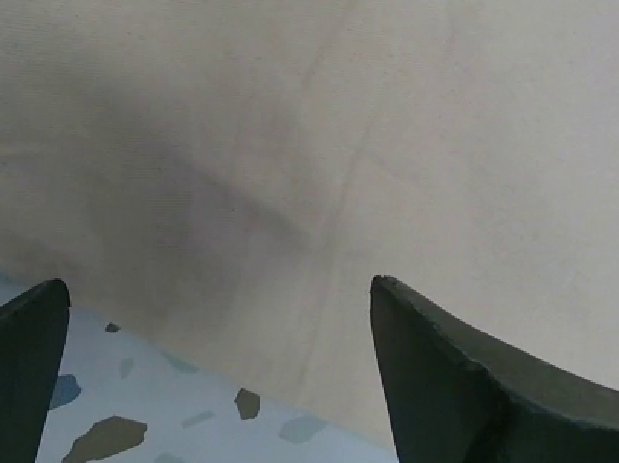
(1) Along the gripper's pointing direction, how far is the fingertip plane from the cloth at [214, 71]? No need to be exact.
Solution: About 4 centimeters.
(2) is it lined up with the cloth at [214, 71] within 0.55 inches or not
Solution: No.
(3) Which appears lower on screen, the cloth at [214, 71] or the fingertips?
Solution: The fingertips.
